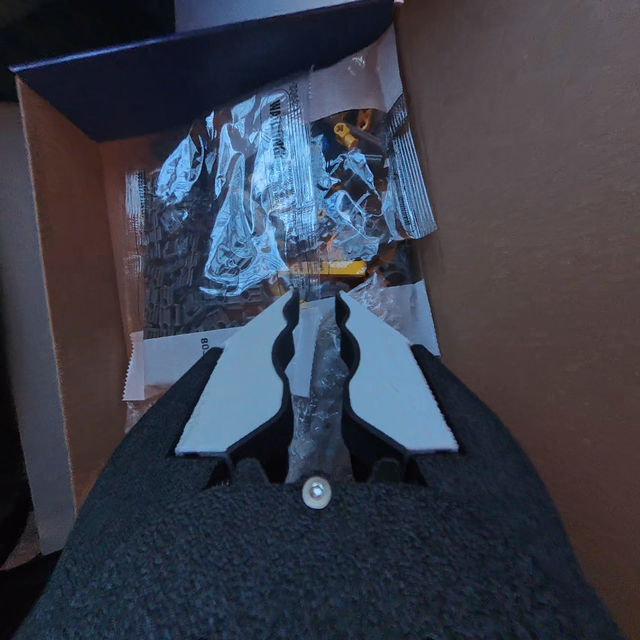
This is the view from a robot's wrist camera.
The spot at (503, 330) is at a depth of 12 cm.
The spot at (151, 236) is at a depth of 19 cm.
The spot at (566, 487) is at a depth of 11 cm.
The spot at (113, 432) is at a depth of 18 cm.
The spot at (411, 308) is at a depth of 15 cm.
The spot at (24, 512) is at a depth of 22 cm.
